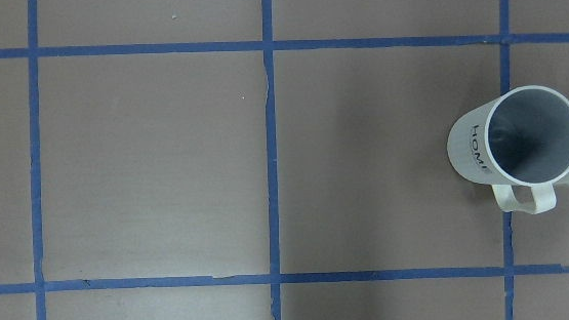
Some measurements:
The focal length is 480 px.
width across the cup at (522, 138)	88 mm
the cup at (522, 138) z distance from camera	470 mm
